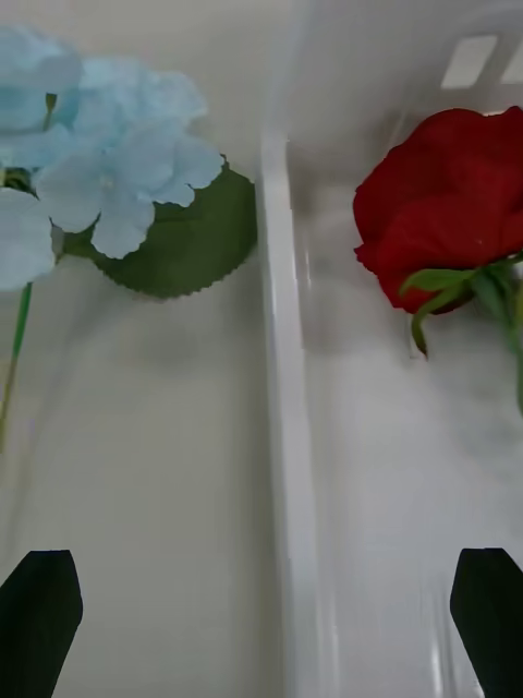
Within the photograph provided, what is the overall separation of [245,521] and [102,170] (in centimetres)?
17.4

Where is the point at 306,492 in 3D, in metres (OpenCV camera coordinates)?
(0.022, 0.060, 0.181)

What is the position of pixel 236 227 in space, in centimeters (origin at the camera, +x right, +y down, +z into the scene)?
(-1.1, -6.9, 23.9)

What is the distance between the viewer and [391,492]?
0.698 feet

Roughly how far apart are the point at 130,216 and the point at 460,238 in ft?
0.447

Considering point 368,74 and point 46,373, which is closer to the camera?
point 368,74

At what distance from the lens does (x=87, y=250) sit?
0.239 meters

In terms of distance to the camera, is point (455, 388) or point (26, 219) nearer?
point (26, 219)

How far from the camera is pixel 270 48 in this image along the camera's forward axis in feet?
0.837

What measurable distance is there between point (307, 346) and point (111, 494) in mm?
129

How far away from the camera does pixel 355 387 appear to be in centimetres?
22.2

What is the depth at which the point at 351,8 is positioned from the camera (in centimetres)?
15.0

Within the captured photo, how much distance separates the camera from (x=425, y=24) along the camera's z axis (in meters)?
0.156

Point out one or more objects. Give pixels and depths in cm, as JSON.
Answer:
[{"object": "white box wall", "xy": [280, 383], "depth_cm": 18.7}, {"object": "red rose", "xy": [452, 225], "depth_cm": 17.5}, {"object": "hydrangea", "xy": [88, 164], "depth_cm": 15.9}]

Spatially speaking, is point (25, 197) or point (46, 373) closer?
point (25, 197)

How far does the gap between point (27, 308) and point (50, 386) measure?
1.86 inches

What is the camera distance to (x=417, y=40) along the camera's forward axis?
0.162m

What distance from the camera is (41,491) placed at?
0.741 feet
